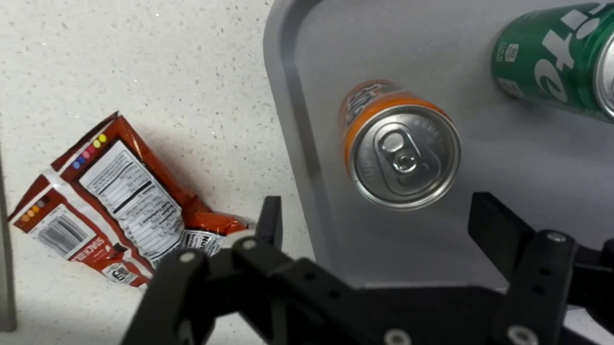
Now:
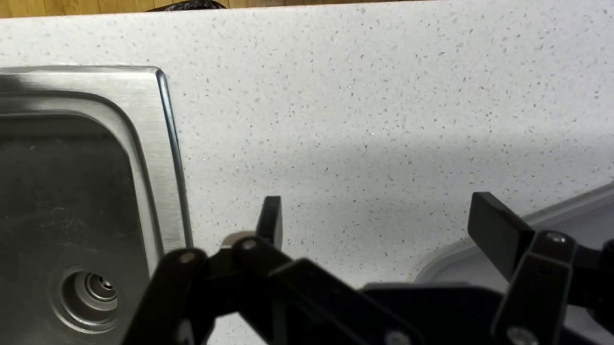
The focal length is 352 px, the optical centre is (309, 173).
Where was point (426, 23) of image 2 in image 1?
out of view
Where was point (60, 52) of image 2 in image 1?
out of view
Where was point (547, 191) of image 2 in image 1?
out of view
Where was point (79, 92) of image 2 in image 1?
out of view
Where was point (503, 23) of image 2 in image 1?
out of view
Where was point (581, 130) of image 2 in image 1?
out of view
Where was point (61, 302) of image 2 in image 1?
out of view
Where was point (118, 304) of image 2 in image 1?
out of view
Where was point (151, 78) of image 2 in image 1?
out of view
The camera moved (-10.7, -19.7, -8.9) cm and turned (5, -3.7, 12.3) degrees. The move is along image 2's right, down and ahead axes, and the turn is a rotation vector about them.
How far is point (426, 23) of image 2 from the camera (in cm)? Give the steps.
Same point in image 1: out of view, so can't triangulate
Depth ≈ 28.2 cm
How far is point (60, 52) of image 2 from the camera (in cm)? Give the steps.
Same point in image 1: out of view, so can't triangulate
Depth ≈ 30.0 cm
